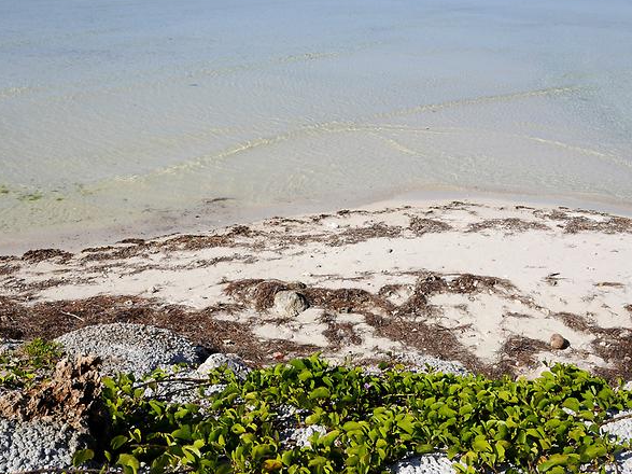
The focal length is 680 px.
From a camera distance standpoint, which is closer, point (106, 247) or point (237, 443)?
point (237, 443)

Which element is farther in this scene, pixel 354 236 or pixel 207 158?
pixel 207 158

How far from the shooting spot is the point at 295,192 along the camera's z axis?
36.3 feet

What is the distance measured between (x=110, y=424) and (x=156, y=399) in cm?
51

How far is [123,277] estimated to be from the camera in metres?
7.60

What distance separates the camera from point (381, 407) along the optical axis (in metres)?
3.52

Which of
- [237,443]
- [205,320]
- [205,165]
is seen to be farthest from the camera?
[205,165]

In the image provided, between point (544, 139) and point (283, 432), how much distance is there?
11.9 meters

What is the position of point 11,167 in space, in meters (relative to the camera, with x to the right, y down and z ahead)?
(-5.42, -1.24, 11.87)

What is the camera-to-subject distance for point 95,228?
31.2 feet

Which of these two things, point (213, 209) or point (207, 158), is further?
point (207, 158)

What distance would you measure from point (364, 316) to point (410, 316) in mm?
444

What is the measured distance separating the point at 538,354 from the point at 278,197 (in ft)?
18.7

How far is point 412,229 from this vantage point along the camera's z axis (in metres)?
8.93

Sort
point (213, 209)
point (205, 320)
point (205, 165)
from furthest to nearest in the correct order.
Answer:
point (205, 165) > point (213, 209) > point (205, 320)

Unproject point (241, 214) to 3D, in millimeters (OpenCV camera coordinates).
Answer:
(-1109, -330, 10084)

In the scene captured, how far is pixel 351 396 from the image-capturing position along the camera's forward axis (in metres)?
3.55

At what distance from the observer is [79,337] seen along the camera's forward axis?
5.17 m

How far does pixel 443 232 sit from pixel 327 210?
208cm

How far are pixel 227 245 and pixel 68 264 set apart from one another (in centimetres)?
193

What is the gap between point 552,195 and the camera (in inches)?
433

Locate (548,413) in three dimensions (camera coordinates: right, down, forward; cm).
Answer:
(117, 88, 349)

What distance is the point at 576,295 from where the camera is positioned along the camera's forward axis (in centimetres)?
700
